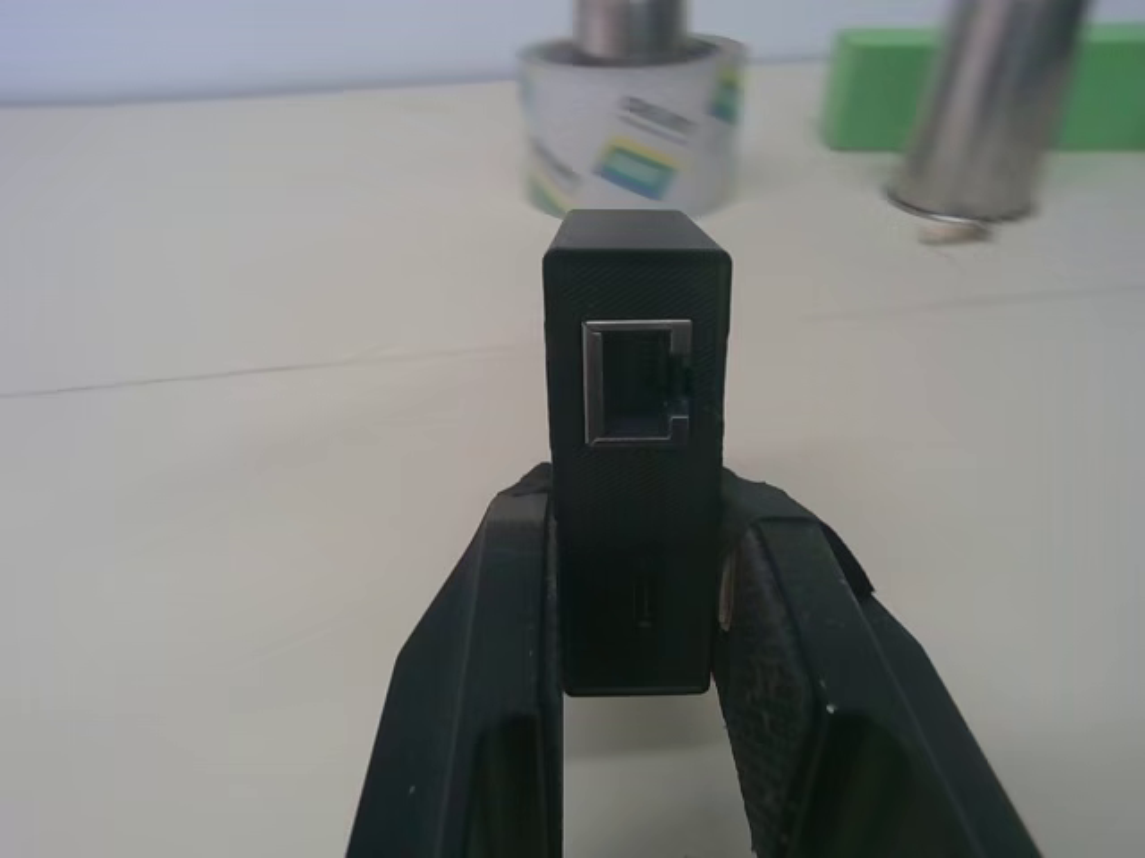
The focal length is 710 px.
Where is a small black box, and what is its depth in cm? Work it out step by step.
Location: (637, 285)
Edges: (551, 452), (721, 452)
Apparent size = 721 - 551 = 170 px
Real size: about 2.0 cm
Depth = focal length * real size / apparent size = 710 * 2.0 / 170 = 8.4 cm
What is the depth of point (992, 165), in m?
0.31
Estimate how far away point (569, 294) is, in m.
0.08
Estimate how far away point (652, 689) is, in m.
0.09
